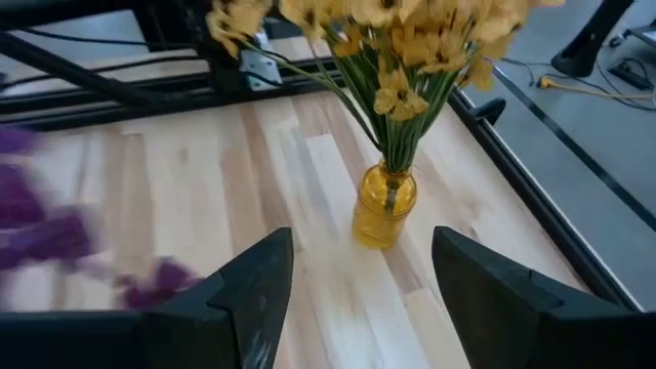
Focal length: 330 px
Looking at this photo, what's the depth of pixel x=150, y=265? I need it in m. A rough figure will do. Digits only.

0.39

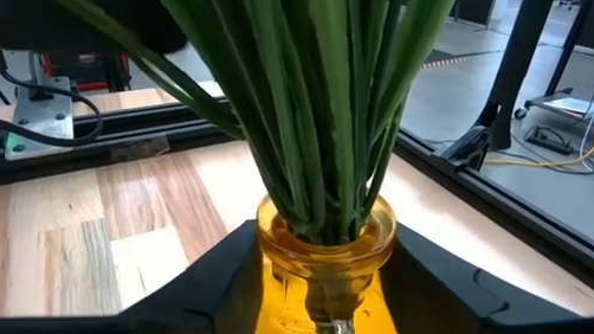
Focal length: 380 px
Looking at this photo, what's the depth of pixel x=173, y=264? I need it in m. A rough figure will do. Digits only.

0.25

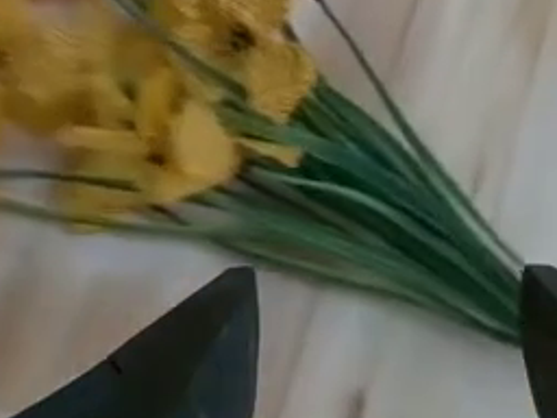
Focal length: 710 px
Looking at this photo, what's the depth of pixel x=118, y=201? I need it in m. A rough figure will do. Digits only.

0.17

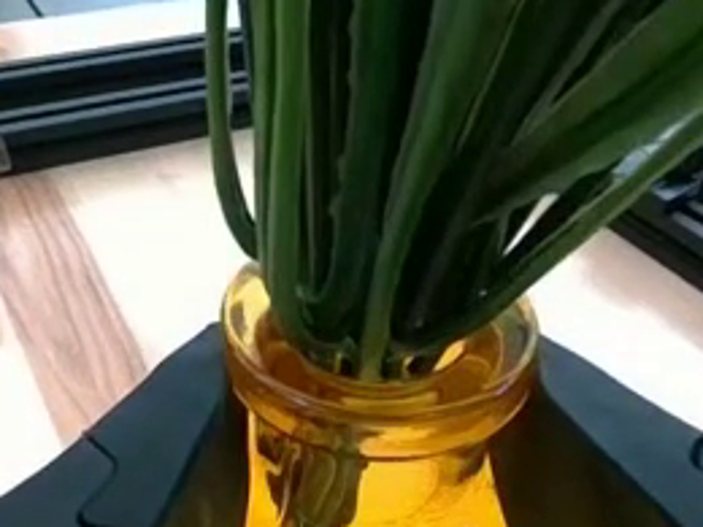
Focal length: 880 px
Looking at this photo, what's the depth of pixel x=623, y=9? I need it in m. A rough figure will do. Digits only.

0.07

